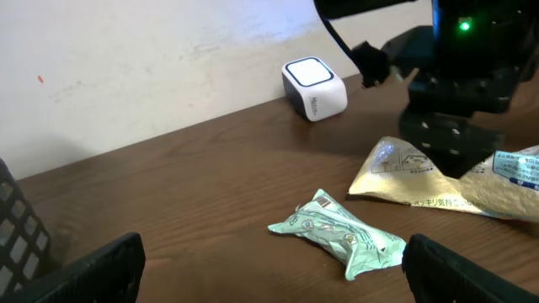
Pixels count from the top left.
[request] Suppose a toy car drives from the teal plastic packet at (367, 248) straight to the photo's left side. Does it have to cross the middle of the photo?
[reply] yes
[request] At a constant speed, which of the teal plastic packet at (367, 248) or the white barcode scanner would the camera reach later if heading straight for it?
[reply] the white barcode scanner
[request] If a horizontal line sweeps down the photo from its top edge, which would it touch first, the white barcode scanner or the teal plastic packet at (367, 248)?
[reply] the white barcode scanner
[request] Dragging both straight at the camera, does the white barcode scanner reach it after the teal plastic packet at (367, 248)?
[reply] yes
